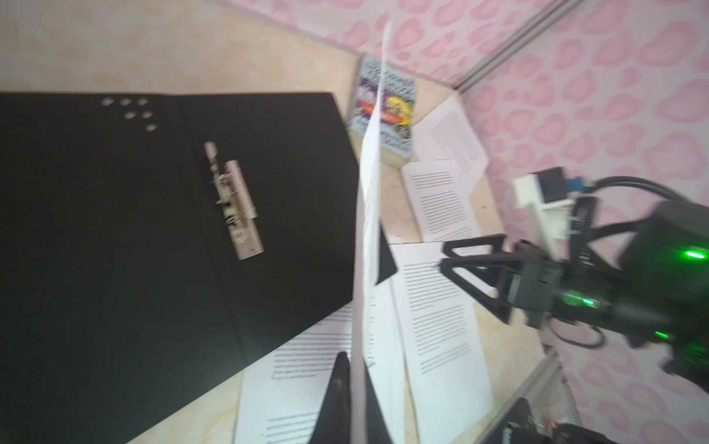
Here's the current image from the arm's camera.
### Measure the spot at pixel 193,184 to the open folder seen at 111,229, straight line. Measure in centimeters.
Approximately 8.3 cm.

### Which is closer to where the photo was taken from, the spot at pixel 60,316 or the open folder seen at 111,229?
The spot at pixel 60,316.

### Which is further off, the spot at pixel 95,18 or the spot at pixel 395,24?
The spot at pixel 395,24.

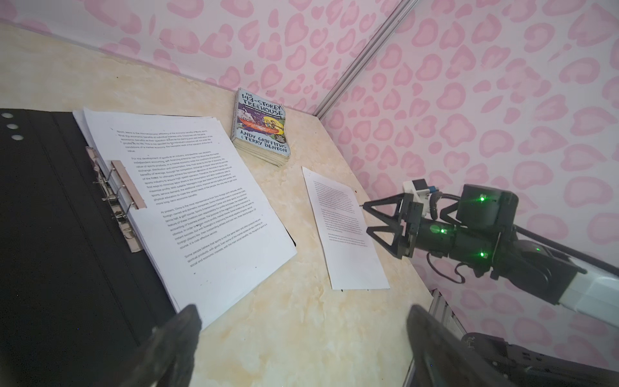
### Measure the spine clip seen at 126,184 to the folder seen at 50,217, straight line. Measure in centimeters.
Approximately 6.9 cm.

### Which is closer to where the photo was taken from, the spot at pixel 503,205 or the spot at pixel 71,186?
The spot at pixel 71,186.

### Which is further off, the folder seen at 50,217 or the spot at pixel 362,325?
The spot at pixel 362,325.

